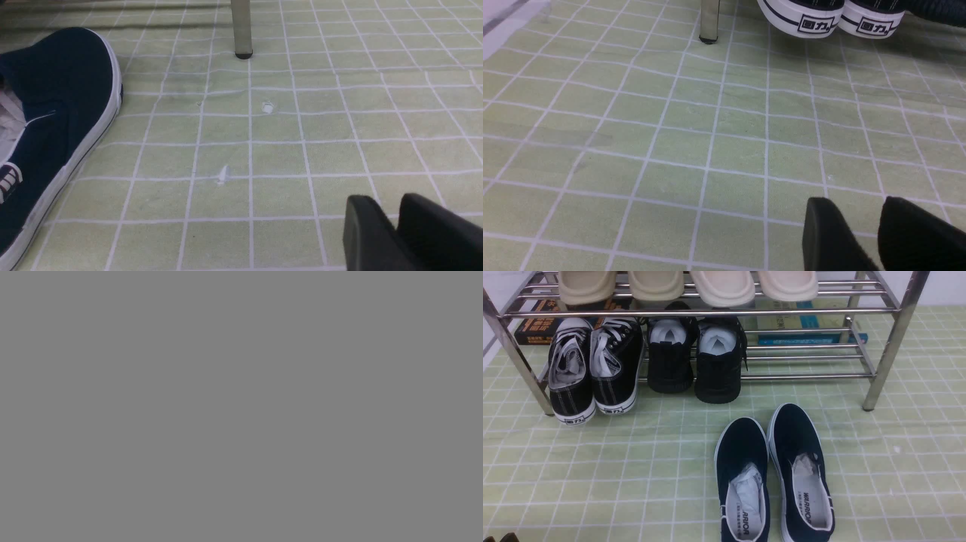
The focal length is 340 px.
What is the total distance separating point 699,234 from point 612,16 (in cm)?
32.0

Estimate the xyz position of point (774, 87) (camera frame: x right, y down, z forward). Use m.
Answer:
(0.051, -0.055, 0.361)

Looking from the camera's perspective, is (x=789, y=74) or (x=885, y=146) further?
(x=789, y=74)

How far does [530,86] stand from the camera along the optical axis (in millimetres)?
317

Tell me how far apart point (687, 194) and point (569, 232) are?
0.08 metres

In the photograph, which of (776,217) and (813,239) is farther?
(776,217)

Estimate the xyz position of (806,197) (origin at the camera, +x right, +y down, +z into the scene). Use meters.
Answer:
(0.062, 0.045, 0.264)

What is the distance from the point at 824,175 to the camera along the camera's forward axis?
28.2cm

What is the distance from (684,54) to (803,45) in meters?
0.15

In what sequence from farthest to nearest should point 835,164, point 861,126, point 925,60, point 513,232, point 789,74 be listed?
point 925,60
point 789,74
point 861,126
point 835,164
point 513,232

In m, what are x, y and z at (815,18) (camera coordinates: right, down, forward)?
(0.076, -0.104, 0.290)

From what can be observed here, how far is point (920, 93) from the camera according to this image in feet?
1.27

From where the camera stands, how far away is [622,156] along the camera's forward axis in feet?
0.89

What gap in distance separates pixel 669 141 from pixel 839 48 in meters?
0.27

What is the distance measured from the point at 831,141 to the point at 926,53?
251 mm

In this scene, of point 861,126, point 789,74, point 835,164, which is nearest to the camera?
point 835,164

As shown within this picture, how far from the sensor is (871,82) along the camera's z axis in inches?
15.43

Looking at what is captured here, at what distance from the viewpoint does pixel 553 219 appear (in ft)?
0.74

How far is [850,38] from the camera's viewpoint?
0.46 metres

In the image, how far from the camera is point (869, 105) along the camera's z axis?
35.8 cm

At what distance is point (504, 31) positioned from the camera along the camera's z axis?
37.5cm

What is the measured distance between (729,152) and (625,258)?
0.386 feet

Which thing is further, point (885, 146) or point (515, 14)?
point (515, 14)
